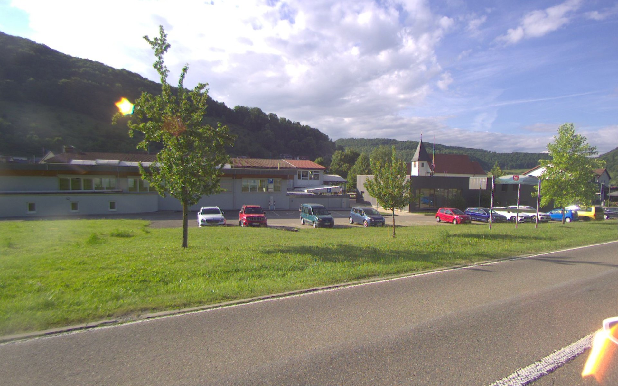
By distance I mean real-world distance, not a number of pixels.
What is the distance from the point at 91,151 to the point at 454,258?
60.5 metres

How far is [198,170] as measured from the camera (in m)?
11.3

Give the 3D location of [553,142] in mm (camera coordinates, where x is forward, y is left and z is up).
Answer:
(25872, -19785, 4195)

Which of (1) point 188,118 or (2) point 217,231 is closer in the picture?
(1) point 188,118

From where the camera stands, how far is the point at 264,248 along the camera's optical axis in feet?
32.7

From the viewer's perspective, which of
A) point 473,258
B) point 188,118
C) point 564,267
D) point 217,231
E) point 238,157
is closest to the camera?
point 564,267

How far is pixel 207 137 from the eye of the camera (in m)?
11.6

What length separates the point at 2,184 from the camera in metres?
30.0

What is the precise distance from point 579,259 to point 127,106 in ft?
43.3

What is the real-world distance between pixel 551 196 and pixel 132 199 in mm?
38617

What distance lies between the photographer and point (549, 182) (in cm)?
2658

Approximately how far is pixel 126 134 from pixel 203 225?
939 centimetres

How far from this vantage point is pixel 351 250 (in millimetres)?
9674

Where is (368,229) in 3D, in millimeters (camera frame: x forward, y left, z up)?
(22458, -4023, -2320)

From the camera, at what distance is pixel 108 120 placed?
9.82 m

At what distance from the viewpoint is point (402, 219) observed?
3117cm

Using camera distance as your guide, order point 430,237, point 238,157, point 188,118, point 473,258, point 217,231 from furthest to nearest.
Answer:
point 238,157
point 217,231
point 430,237
point 188,118
point 473,258

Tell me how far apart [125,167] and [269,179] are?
1552 centimetres

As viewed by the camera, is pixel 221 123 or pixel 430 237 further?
pixel 430 237

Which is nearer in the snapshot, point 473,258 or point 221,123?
point 473,258

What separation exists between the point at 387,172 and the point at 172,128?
365 inches

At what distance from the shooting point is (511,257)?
765 cm

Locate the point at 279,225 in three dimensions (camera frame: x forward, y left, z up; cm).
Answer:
(2236, 223, -207)
